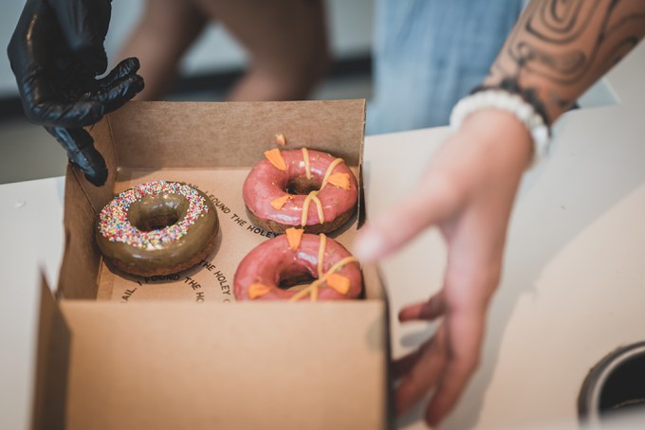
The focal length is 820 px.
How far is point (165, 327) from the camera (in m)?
0.492
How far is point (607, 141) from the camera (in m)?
0.715
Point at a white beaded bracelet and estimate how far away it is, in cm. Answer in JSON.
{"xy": [507, 106], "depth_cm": 51.3}
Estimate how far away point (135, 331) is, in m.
0.492
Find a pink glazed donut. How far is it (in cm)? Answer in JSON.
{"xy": [298, 269], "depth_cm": 64.6}
